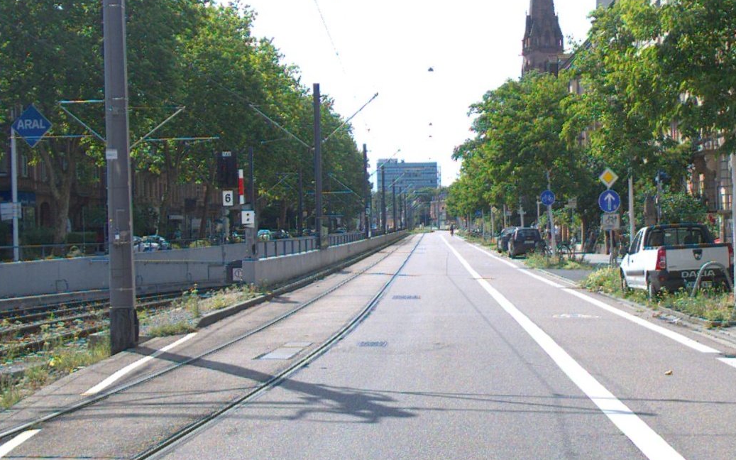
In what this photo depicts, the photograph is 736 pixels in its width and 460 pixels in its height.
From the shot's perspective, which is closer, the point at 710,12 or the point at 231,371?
the point at 231,371

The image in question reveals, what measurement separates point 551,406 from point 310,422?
85.9 inches

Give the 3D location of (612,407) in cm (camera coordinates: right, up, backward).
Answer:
(210, -145, -972)

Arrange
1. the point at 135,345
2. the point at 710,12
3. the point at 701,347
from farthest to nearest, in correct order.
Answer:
the point at 710,12 → the point at 135,345 → the point at 701,347

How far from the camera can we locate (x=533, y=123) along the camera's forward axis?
48.8m

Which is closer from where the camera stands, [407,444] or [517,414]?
[407,444]

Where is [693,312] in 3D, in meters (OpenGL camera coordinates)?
(5.40, -1.31, -18.75)

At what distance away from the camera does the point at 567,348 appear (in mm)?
14570

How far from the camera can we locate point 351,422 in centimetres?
928

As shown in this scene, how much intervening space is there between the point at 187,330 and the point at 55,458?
10152mm

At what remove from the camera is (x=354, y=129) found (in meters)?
45.8

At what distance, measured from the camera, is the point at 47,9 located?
56169 millimetres

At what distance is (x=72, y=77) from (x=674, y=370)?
159ft

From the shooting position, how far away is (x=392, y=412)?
962 centimetres

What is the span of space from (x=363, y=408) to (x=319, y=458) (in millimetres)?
2233

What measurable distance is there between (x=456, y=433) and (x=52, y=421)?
3.37 metres

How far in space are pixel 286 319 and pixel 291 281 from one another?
1291cm

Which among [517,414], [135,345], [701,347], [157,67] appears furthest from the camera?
[157,67]

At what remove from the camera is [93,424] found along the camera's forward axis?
9224 mm

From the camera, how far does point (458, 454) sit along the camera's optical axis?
7744mm

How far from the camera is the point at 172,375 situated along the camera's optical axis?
12.6 meters

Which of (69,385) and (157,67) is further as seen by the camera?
(157,67)

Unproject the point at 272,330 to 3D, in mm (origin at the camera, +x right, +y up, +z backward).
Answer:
(-1470, -1474, -17803)
